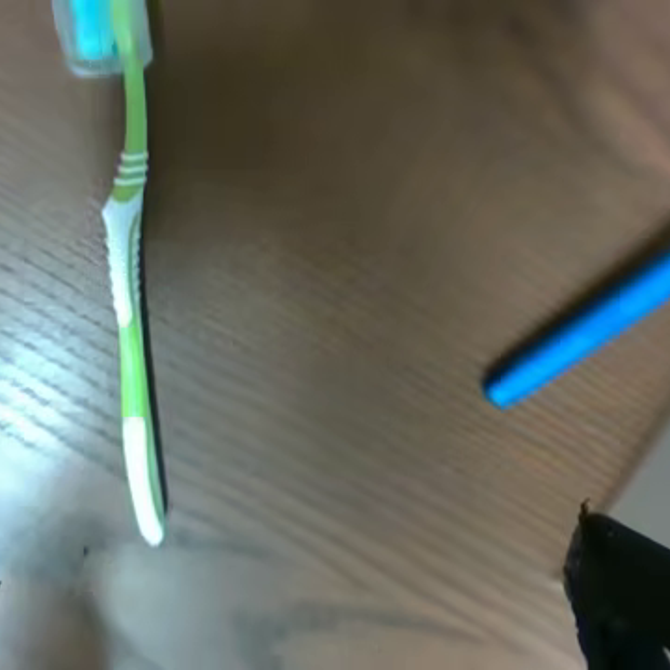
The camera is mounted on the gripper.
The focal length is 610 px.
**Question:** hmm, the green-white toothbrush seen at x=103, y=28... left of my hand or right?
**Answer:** Hmm, left.

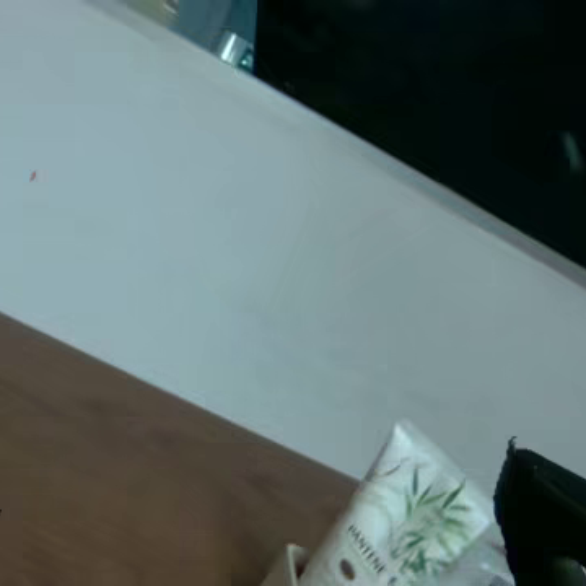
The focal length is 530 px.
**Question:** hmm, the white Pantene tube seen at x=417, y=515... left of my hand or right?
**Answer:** Hmm, right.

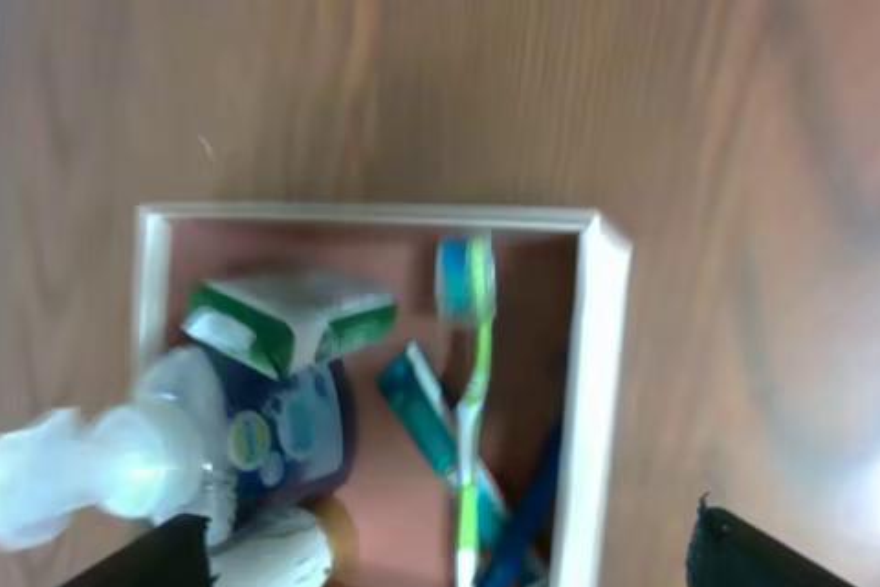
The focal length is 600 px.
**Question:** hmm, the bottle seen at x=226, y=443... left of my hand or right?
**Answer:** Hmm, left.

